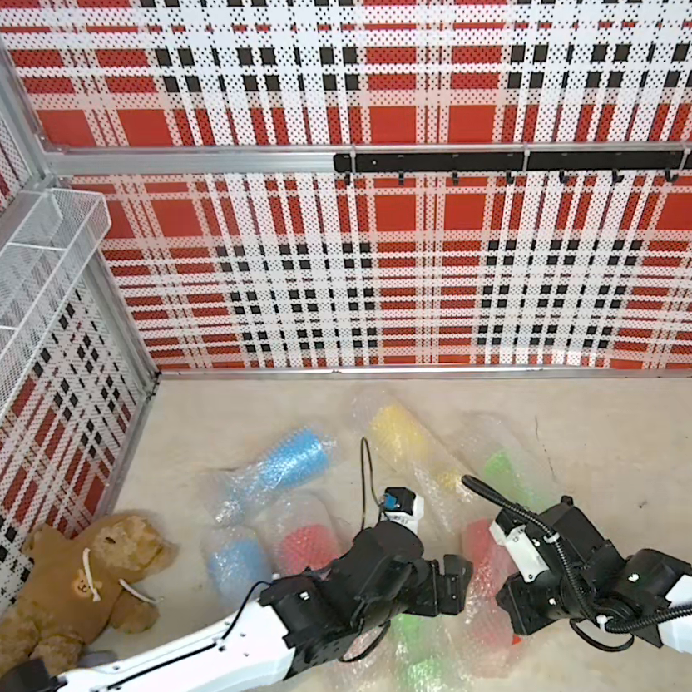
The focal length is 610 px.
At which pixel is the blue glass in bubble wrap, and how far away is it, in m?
(301, 452), 1.010 m
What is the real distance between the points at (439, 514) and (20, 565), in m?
0.619
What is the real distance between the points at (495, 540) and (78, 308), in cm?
80.4
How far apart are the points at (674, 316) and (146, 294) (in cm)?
101.0
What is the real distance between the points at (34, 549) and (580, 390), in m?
0.983
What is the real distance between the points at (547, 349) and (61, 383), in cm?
90.2
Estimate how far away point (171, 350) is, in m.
1.240
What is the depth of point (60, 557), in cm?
87.8
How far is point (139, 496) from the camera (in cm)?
107.1
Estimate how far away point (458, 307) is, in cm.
118.7
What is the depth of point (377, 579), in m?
0.597
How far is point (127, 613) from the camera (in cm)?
88.5
